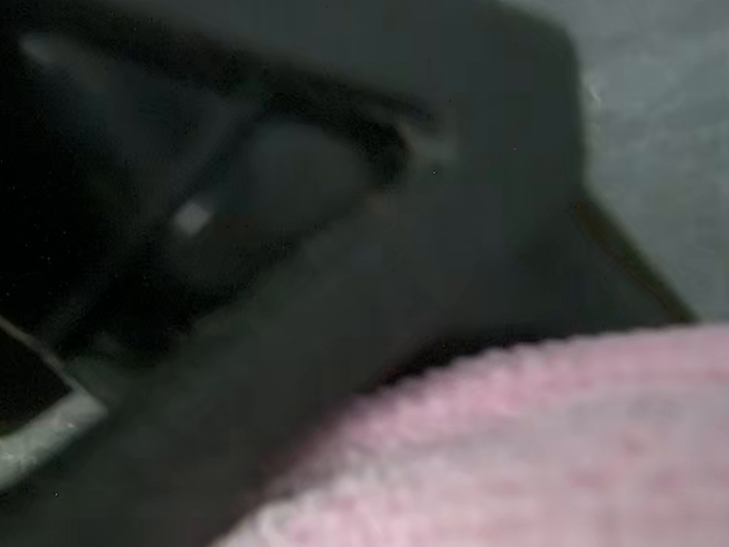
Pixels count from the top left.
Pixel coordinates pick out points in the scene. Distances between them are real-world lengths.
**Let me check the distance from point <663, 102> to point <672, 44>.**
1.3 in

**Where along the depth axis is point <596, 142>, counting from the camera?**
12.5 in

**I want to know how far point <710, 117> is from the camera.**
11.6 in

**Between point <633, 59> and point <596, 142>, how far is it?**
1.8 in

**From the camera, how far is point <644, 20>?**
13.6 in

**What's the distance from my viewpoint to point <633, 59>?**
13.2 in

